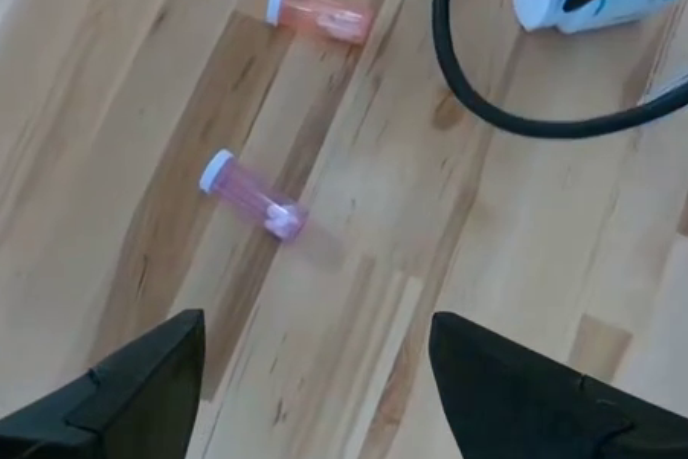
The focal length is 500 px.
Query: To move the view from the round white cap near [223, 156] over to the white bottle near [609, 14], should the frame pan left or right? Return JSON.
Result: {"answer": "right"}
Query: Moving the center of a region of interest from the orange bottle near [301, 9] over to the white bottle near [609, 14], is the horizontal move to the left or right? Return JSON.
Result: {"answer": "right"}
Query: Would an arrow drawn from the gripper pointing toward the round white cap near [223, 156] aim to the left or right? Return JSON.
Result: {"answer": "left"}
